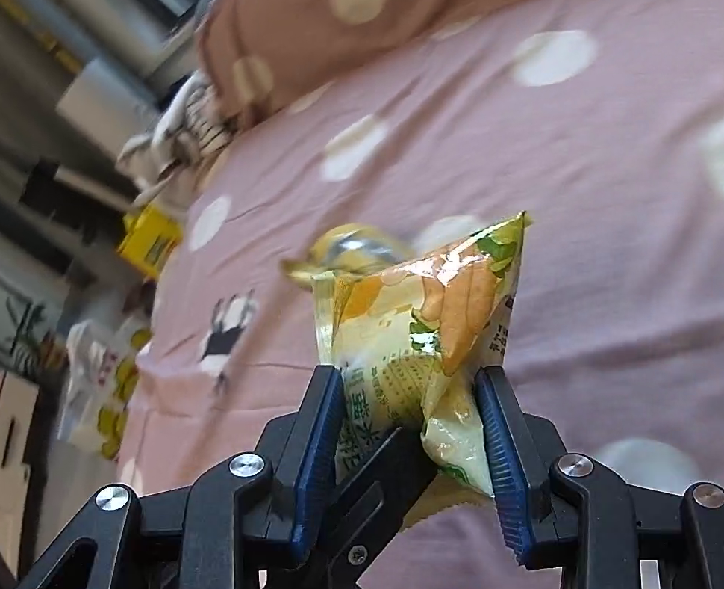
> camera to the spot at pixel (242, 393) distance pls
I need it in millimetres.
338mm
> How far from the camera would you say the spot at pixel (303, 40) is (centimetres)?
53.9cm
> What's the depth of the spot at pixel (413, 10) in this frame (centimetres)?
47.8cm
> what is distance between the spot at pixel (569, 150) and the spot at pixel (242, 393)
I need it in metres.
0.289m
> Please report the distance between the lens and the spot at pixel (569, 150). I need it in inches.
10.3in
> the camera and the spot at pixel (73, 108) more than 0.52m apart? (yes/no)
Yes
